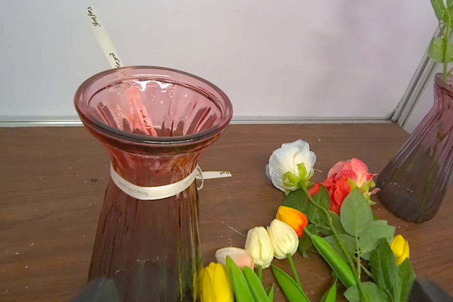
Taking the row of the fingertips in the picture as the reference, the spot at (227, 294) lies below it.
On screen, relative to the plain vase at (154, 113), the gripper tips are lower.
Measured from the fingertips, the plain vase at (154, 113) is 16.5 cm away.
